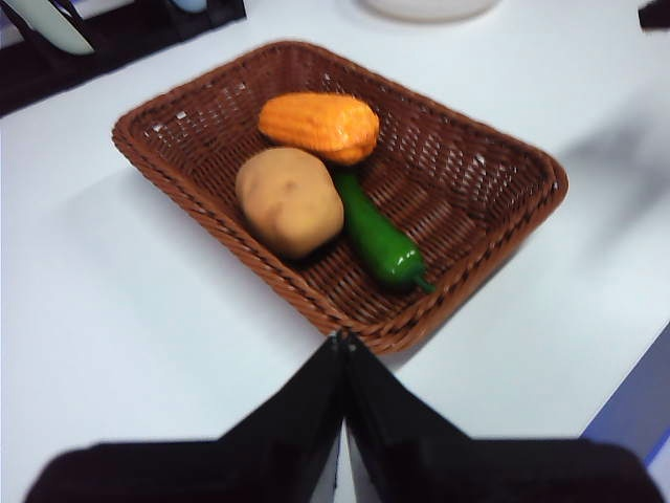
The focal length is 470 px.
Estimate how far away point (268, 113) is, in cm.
39.1
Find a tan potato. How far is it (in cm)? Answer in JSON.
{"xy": [290, 200], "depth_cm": 29.1}
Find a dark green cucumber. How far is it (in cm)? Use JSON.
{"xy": [376, 232], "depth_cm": 31.2}
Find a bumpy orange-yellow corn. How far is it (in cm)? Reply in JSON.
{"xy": [319, 125], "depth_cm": 33.3}
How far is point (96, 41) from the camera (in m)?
0.551
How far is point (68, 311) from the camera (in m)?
0.338
